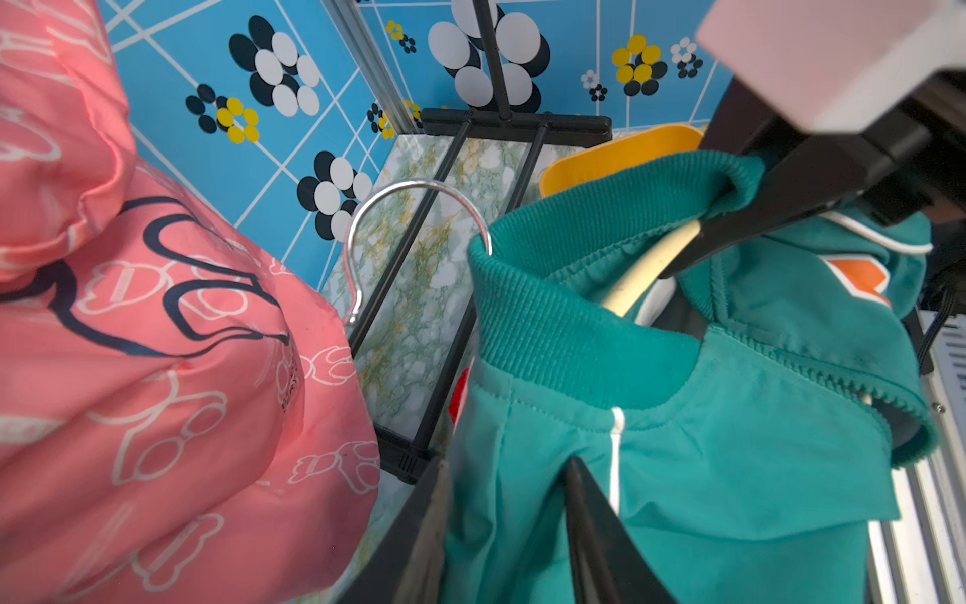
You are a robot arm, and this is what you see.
Figure out whether the teal jacket lies left or right of the hand.
A) left B) right
Answer: B
